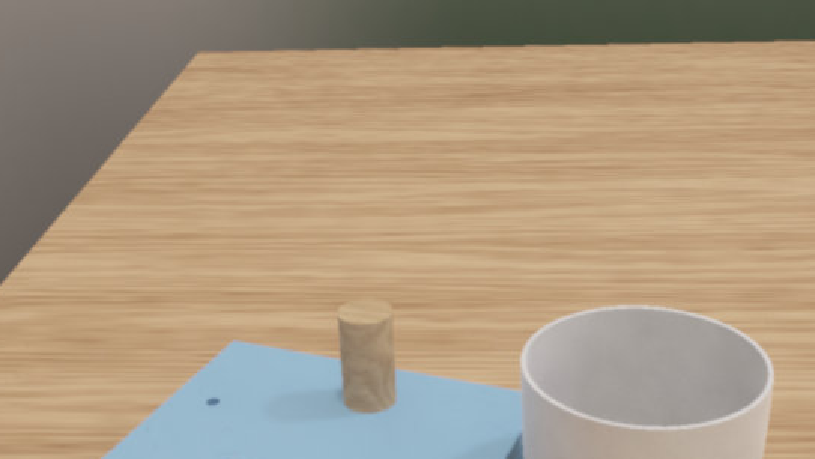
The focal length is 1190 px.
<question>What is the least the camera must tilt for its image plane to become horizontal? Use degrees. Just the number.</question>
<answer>67</answer>
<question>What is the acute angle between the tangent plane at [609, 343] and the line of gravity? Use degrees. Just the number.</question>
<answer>1</answer>
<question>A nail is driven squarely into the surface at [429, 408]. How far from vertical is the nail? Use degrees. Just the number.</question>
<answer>0</answer>
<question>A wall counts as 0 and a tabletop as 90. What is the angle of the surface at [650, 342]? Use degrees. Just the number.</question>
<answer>1</answer>
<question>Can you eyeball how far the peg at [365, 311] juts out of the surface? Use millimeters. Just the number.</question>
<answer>37</answer>
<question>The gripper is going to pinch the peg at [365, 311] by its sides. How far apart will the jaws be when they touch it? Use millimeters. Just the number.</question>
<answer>20</answer>
